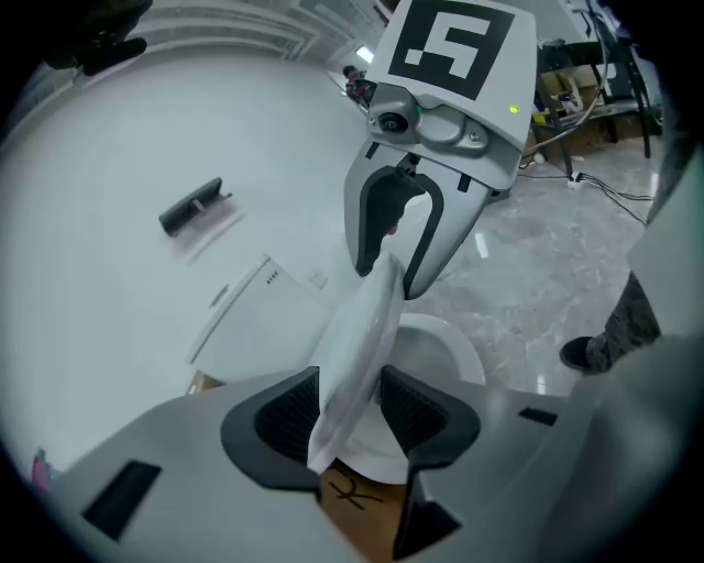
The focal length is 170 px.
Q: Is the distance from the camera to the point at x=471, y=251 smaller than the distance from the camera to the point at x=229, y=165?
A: No
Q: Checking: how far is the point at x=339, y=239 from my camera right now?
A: 103.3 cm
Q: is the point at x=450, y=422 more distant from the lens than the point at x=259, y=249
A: No
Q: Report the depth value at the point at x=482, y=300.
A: 66.3 cm
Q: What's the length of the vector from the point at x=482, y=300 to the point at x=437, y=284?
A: 28.6 cm
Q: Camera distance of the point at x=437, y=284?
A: 91.6 cm
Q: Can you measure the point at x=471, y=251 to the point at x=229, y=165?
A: 142.4 cm
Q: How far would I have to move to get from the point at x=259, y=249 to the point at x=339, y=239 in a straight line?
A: 50.2 cm
